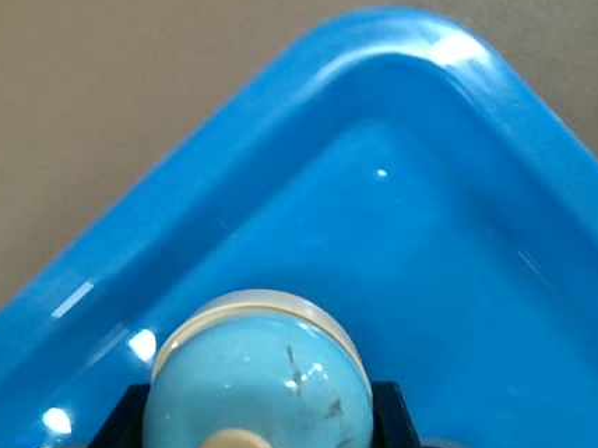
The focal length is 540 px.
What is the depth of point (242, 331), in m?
0.131
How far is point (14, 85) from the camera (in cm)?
18.2
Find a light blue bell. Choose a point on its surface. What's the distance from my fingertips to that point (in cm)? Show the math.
Where the fingertips would meet: at (262, 405), depth ≈ 16.4 cm
Light blue bell: at (260, 423), depth ≈ 12.1 cm
Ahead = object depth - fingertip depth = 12.1 - 16.4 = -4.3 cm
Right of the fingertips ≈ 0.2 cm
Down from the fingertips ≈ -1.1 cm
Total distance = √(ahead² + right² + down²) = √((-4.3)² + 0.2² + (-1.1)²) = 4.4 cm
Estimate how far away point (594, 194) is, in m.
0.139
